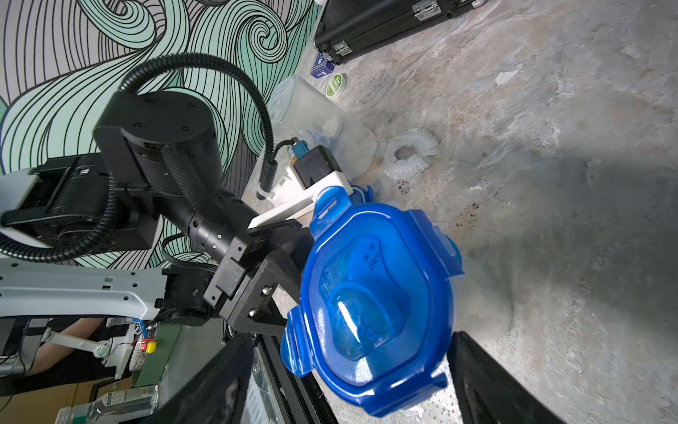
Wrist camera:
Please tell me the depth of the blue lid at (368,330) as seen from the camera. Give it in m. A rough figure will do. -> About 0.09 meters
